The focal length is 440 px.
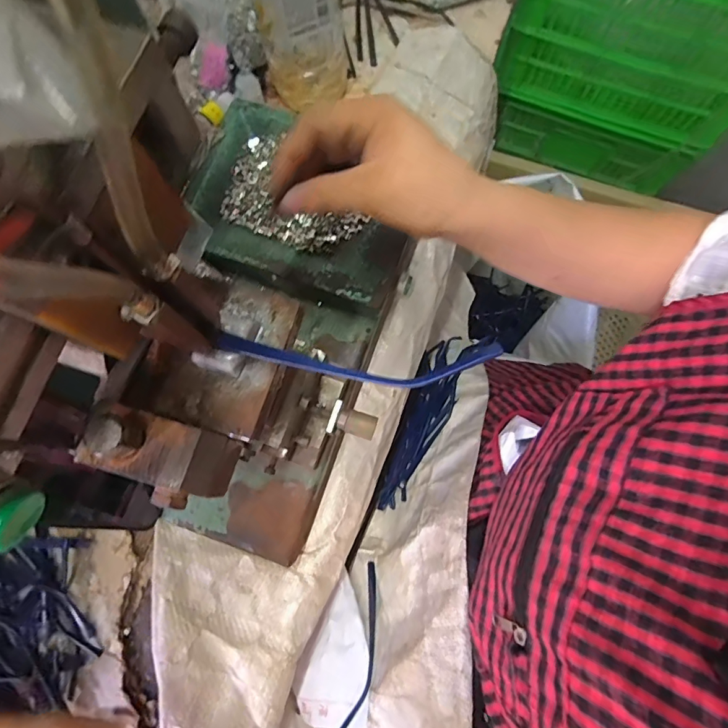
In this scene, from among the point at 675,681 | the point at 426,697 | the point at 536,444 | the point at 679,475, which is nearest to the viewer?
the point at 675,681

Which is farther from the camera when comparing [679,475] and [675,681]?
[679,475]

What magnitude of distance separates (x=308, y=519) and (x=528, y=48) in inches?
90.14

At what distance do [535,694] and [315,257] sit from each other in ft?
1.140

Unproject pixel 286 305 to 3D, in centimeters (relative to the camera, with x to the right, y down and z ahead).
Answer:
(-4.3, -3.2, 24.3)

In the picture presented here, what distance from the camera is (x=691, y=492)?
0.733 ft

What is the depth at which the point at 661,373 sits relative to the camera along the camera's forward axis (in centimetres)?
26.9

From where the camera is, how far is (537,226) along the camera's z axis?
0.305 metres

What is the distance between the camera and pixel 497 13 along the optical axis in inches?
28.67

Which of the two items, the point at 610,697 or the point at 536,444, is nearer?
the point at 610,697

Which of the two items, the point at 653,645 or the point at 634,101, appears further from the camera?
the point at 634,101

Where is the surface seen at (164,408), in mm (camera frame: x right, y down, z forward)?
(-104, 24, 232)

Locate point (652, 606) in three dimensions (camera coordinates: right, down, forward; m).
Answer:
(0.135, 0.113, 0.207)

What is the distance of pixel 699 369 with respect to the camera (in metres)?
0.249

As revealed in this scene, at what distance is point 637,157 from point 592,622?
2099 millimetres

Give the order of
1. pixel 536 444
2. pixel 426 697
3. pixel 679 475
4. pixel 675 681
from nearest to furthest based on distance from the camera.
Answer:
pixel 675 681
pixel 679 475
pixel 536 444
pixel 426 697

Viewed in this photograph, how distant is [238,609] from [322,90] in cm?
57.0

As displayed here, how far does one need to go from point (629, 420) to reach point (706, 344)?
0.189 ft

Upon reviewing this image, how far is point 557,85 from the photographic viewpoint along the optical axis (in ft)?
6.109

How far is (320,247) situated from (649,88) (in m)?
1.936

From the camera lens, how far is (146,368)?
237 mm

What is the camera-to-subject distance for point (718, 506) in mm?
213

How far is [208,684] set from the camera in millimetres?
356
